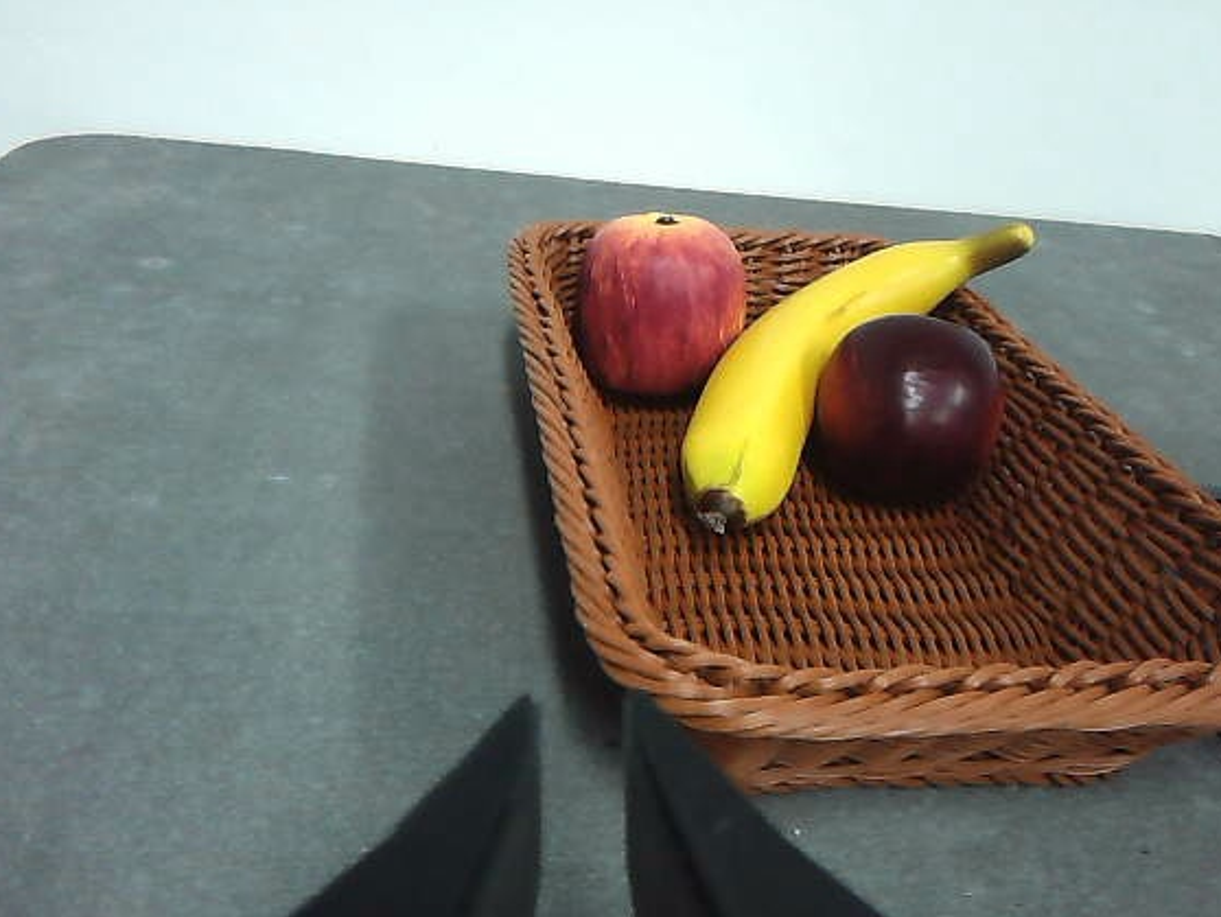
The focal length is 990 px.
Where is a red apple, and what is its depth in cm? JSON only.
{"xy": [664, 274], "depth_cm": 37.8}
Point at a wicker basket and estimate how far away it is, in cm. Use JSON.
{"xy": [1042, 627], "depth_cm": 32.1}
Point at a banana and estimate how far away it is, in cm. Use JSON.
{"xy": [747, 434], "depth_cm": 33.0}
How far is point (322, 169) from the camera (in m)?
0.665
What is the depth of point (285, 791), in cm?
24.8
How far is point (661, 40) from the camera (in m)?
0.670
